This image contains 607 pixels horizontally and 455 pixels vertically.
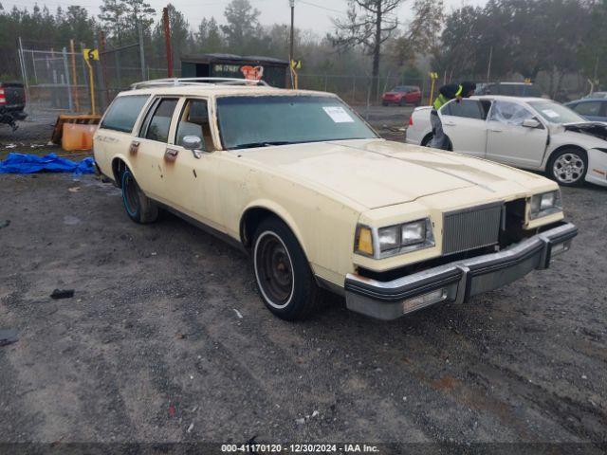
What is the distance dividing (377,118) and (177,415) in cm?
2203

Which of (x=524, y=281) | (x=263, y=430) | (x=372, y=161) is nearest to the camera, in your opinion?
(x=263, y=430)

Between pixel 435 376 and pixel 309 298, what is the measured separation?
36.2 inches

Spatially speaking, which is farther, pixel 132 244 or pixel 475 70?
pixel 475 70

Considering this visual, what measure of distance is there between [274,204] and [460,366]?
5.13 feet

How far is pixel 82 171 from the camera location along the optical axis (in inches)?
346

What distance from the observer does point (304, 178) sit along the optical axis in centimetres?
308

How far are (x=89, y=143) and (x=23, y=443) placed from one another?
9793mm

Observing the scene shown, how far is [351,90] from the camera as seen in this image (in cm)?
3036

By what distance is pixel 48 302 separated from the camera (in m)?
3.75

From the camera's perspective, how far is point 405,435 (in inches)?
93.4

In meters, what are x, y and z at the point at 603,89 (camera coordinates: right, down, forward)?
(24.54, -11.28, 39.00)

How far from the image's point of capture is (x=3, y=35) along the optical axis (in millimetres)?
36281

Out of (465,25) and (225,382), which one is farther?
(465,25)

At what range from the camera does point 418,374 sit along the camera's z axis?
2.86 meters

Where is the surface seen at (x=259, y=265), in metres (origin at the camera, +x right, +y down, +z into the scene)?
(-0.33, 0.29, 3.61)

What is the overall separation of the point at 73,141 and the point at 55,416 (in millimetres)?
9673

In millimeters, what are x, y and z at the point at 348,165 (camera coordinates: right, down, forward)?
(322, -444, 3410)

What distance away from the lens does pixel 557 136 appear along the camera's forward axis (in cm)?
778

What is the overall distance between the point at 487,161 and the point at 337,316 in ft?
5.97

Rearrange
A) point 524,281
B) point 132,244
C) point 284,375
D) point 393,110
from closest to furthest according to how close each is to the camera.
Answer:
point 284,375
point 524,281
point 132,244
point 393,110

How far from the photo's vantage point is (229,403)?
259cm
